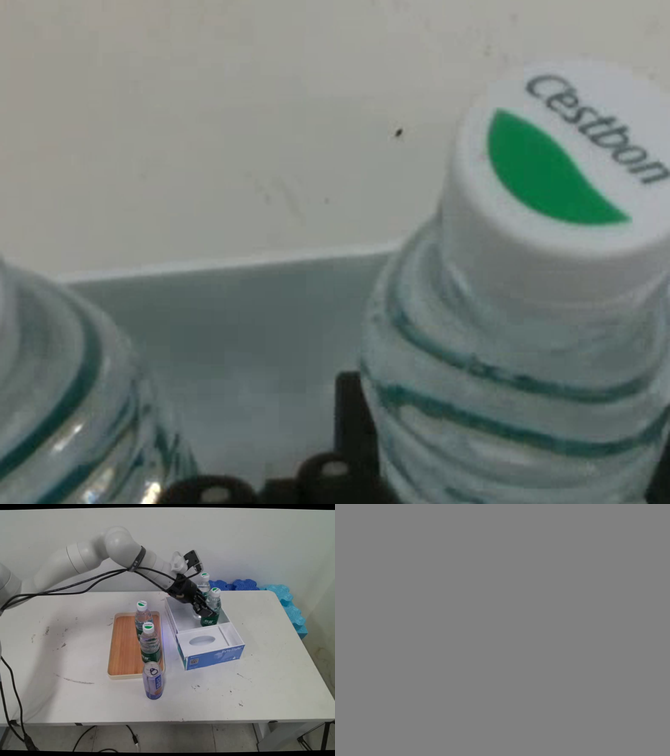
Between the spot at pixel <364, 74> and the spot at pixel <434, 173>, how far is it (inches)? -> 2.0 inches
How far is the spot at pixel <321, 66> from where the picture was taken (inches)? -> 15.6 inches
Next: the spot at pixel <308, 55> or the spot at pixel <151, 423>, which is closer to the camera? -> the spot at pixel <151, 423>
